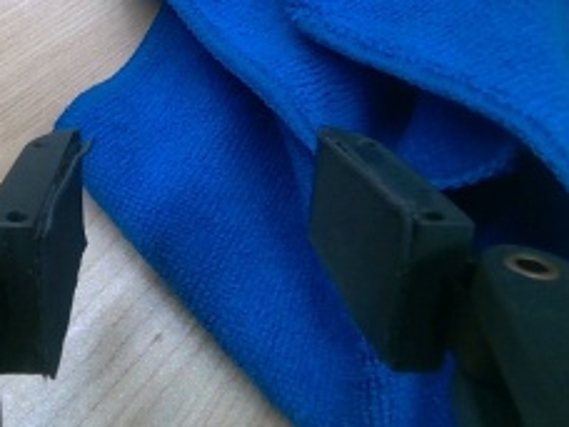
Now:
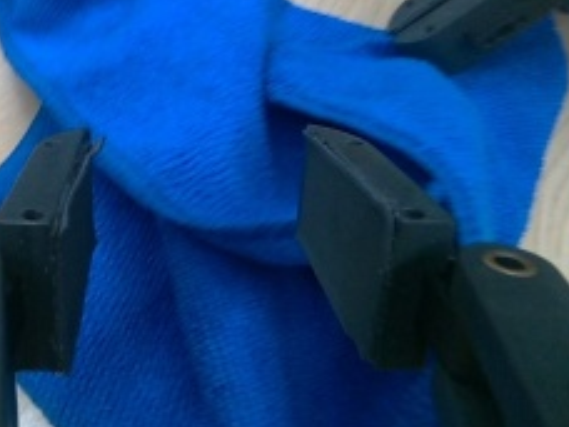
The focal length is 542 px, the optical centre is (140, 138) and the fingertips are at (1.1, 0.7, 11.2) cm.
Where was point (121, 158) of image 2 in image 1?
[249, 63]
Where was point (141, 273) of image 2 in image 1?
[260, 175]
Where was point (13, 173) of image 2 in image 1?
[135, 77]
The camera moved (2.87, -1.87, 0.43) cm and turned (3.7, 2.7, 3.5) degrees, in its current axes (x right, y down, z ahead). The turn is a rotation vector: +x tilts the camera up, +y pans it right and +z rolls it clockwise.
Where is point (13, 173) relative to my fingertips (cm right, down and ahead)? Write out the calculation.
In image 1: (135, 77)
Lens distortion: small
Corrected for the turn = (135, 77) rotated by (-3.7, -2.7, -3.5) degrees = (107, 113)
Disparity in x = 107 - 13 = 94 px
Pixels from centre = 107 - 140 = -33 px
Depth = (focal length * move right - pixels from centre * move ahead) / disparity = (542 * 2.87 - (-33) * 0.43) / 94 = (1555.54 - (-14.19)) / 94 = 1569.73 / 94 = 16.7 cm
Right of the camera = (x - centre x) * depth / focal length = (13 - 140) * 16.7 / 542 = -3.9 cm
Down from the camera = (y - centre y) * depth / focal length = (173 - 138) * 16.7 / 542 = 1.1 cm
Offset = (right, down, depth) - fingertips = (-3.9, 1.1, 16.7) - (1.1, 0.7, 11.2) = (-5.0, 0.4, 5.5) cm
Between the fingers? no
